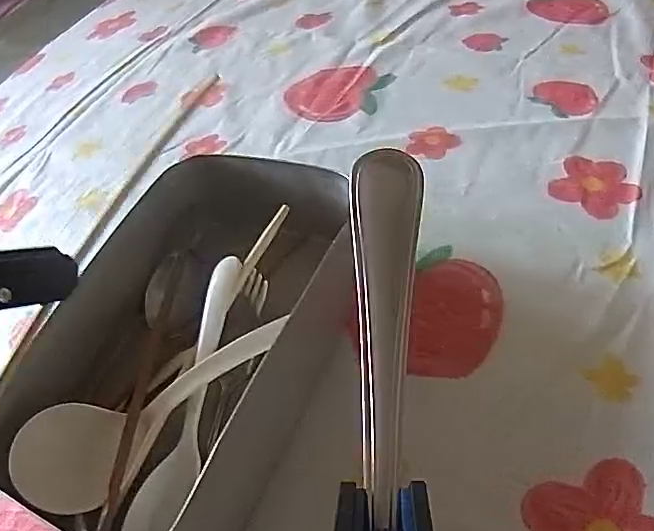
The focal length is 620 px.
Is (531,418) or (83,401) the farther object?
(83,401)

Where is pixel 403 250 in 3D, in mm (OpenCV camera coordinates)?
(18, -4, 148)

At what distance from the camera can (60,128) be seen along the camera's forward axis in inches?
20.74

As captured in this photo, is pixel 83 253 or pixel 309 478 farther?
pixel 83 253

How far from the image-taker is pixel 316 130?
43.0cm

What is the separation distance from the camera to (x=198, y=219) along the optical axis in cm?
36.2

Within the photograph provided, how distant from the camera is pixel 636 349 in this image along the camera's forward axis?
26.7 cm

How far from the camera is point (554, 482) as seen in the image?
233 millimetres

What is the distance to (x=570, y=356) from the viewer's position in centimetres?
27.2

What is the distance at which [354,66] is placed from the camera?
0.484 metres

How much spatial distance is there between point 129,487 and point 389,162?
0.602 ft

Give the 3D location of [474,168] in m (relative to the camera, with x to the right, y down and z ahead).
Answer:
(0.090, -0.062, 0.373)

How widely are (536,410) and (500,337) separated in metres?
0.043

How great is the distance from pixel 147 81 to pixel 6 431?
14.97 inches

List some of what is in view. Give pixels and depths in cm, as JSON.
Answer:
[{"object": "metal fork", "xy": [385, 318], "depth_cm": 13.8}, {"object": "chopstick", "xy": [145, 158], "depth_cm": 45.3}, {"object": "metal tray", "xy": [275, 448], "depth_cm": 26.0}]

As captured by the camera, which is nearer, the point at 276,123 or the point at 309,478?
the point at 309,478

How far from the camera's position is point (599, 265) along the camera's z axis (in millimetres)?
304

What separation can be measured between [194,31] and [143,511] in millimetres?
507
